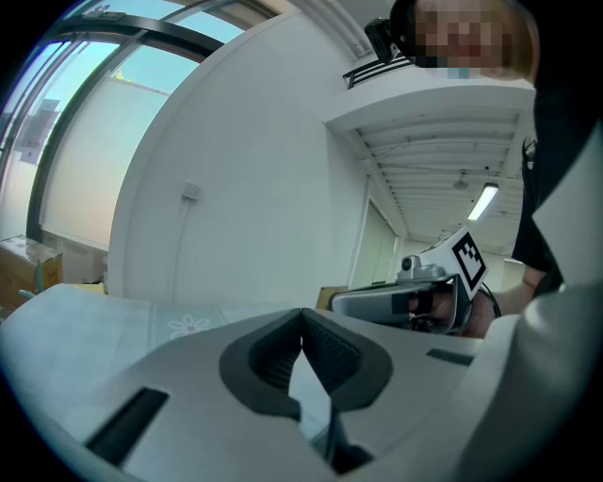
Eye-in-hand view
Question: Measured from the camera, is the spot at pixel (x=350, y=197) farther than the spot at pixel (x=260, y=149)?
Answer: Yes.

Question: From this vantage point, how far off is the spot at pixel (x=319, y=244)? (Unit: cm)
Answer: 136.7 centimeters.

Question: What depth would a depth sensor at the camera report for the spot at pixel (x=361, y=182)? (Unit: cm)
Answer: 181.4 centimeters.

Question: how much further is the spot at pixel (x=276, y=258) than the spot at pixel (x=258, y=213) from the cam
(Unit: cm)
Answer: 13.9 centimeters.

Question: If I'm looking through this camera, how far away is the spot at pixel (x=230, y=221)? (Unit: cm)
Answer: 80.8 centimeters.

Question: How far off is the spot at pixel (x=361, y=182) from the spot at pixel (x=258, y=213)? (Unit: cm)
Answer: 156.4 centimeters.

